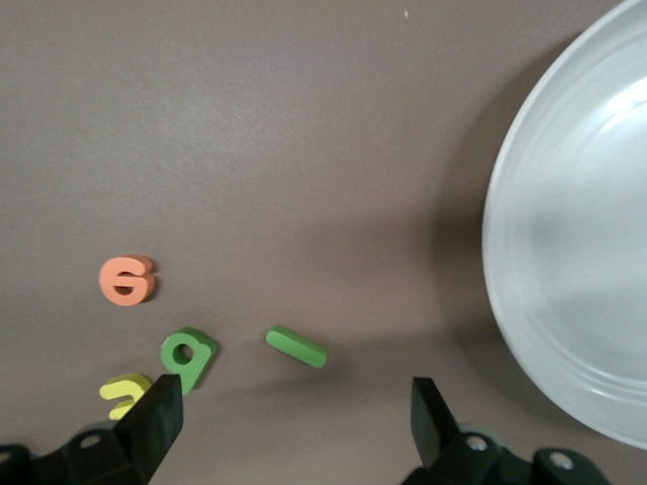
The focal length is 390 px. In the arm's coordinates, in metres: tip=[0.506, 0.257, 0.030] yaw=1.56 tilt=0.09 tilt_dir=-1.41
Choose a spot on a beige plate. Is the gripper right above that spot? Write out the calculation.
Beige plate: pixel (566, 253)
Where the gripper would land: (309, 354)
Offset right in the picture ≈ 0.121 m
Offset up in the picture ≈ 0.051 m
Picture right, in the arm's axes = (cos(yaw), sin(yaw)) = (cos(1.56), sin(1.56)) = (0.011, 1.000)
Picture up, in the arm's axes = (-sin(yaw), cos(yaw)) = (-1.000, 0.011)
Move = offset right × picture right + offset up × picture up = 0.121 × (0.011, 1.000) + 0.051 × (-1.000, 0.011) = (-0.050, 0.122) m
New position = tip + move = (0.506, 0.257) + (-0.050, 0.122) = (0.456, 0.379) m
Length of the move = √((-0.050)² + 0.122²) = 0.132 m
Lined up (within 0.02 m)? 0.132 ≥ 0.02, so no
